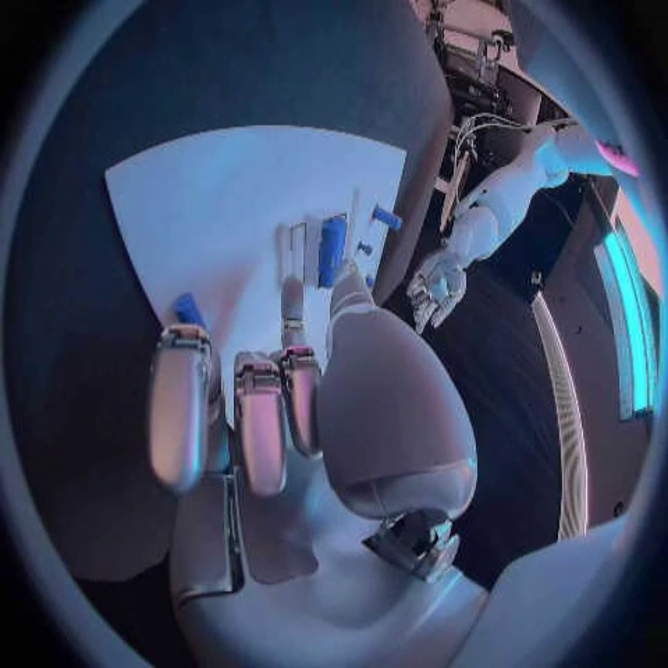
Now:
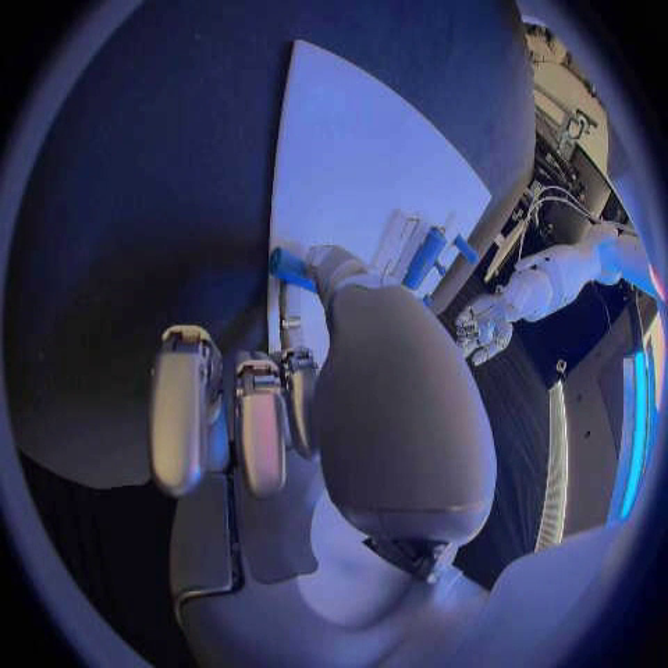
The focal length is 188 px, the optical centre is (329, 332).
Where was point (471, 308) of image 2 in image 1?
[419, 272]
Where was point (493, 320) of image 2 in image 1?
[445, 275]
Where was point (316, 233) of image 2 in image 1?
[201, 298]
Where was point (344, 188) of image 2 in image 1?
[208, 247]
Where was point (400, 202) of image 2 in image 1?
[281, 218]
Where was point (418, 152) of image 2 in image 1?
[280, 160]
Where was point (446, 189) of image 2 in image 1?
[340, 173]
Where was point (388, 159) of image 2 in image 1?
[245, 190]
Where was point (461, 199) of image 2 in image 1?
[367, 172]
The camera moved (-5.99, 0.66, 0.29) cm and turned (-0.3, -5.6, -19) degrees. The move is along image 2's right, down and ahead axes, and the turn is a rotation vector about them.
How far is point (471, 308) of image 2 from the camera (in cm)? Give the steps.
Same point in image 1: (419, 272)
Lens distortion: too large to triangulate
Estimated depth ≈ 34.8 cm
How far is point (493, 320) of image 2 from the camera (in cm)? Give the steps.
Same point in image 1: (445, 275)
Lens distortion: too large to triangulate
Estimated depth ≈ 30.9 cm
